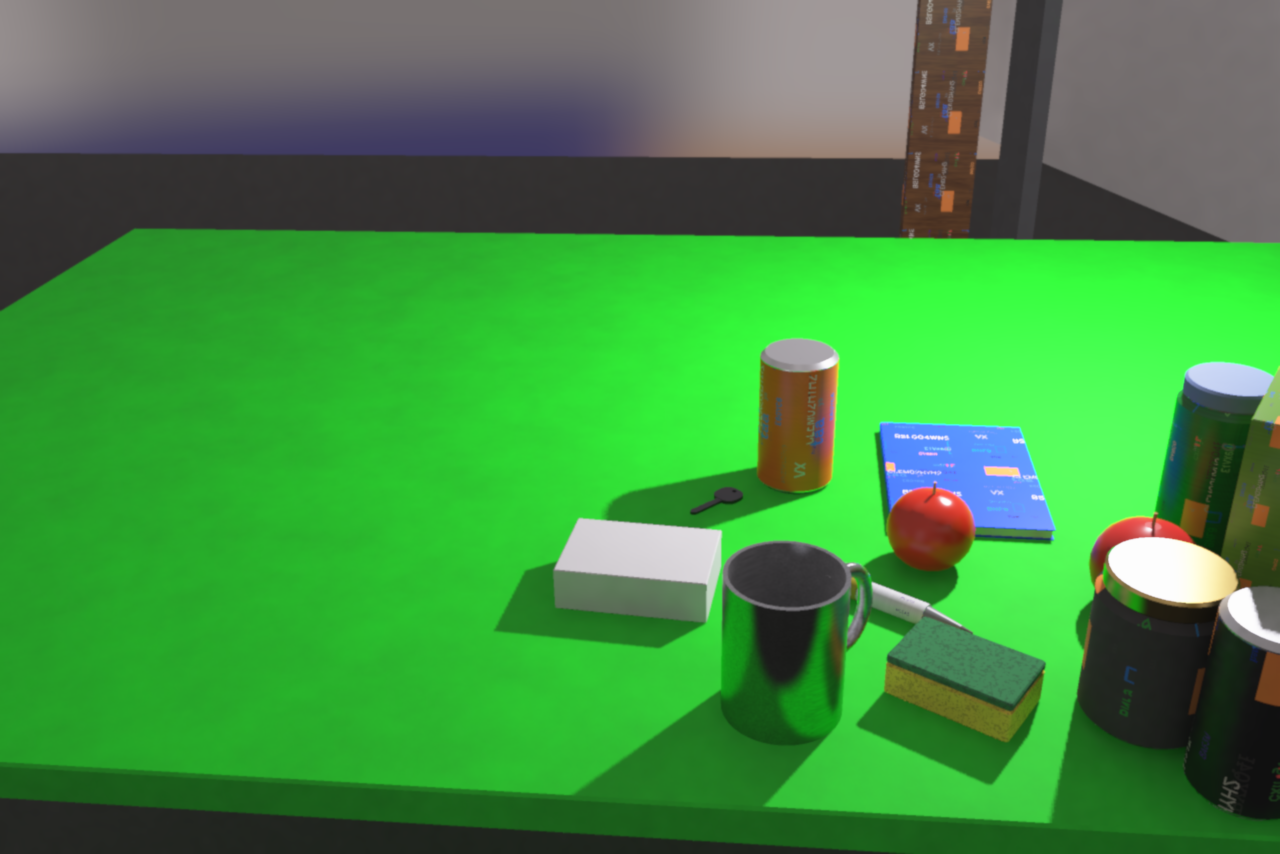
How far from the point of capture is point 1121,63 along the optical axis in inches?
177.38

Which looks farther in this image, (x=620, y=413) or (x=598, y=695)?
(x=620, y=413)

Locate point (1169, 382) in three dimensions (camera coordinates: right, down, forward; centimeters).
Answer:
(54.5, -4.6, 125.1)

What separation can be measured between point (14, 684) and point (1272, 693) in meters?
0.792

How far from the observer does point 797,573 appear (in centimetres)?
79.5

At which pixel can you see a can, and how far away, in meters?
(797,415), 1.016 meters

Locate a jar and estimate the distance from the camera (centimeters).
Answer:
[1208,449], 89.6 centimeters

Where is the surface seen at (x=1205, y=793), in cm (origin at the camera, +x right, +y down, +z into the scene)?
(32.9, 21.3, 70.7)

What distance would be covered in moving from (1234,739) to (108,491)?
90.7 cm

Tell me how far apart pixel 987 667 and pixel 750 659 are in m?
0.160

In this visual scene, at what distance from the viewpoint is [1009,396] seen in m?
1.227

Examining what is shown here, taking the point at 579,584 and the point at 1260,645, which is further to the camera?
the point at 579,584

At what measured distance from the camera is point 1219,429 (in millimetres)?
886

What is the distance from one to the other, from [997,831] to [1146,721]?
0.121 metres

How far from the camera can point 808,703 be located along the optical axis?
0.751 meters

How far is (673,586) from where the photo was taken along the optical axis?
874 mm

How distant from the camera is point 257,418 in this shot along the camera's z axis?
121.2 cm

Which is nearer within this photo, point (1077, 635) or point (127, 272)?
point (1077, 635)

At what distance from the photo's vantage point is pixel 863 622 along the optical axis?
2.663ft
